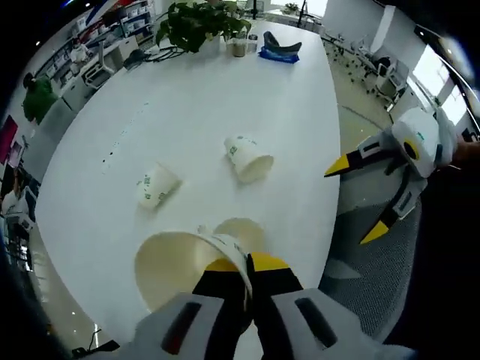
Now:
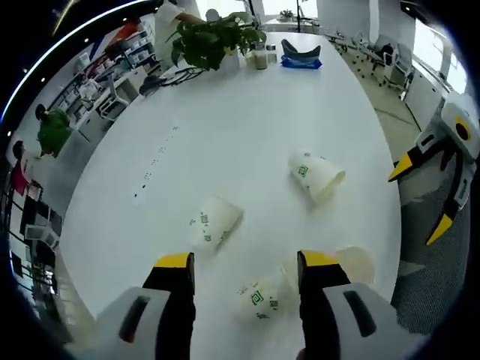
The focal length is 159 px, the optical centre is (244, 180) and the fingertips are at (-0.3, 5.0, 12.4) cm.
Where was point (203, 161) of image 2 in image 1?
[161, 135]
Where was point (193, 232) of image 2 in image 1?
[138, 190]
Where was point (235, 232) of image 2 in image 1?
[173, 196]
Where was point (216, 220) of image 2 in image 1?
[156, 182]
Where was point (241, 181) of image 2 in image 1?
[186, 155]
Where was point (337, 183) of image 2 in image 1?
[266, 167]
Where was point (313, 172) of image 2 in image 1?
[240, 152]
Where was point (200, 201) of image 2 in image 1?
[150, 168]
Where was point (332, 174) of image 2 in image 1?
[255, 156]
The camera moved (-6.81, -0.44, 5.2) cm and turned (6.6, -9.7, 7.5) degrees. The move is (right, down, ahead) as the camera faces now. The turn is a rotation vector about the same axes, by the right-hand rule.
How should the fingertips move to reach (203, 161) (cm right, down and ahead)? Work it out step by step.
In image 1: (161, 135)
Lens distortion: too large to triangulate
Depth by eye ≈ 34.5 cm
Right of the camera ≈ -9.1 cm
Down from the camera ≈ -4.2 cm
From the fingertips = (right, down, depth) − fingertips = (-9.1, -4.2, 34.5) − (-0.3, 5.0, 12.4) = (-8.8, -9.2, 22.1) cm
Between the fingers? no
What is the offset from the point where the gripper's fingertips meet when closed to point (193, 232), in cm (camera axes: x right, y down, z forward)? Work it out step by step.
In image 1: (138, 190)
Lens distortion: too large to triangulate
Depth by eye ≈ 21.8 cm
Right of the camera ≈ -7.4 cm
Down from the camera ≈ 7.6 cm
From the fingertips = (right, down, depth) − fingertips = (-7.4, 7.6, 21.8) − (-0.3, 5.0, 12.4) = (-7.1, 2.6, 9.4) cm
Between the fingers? no
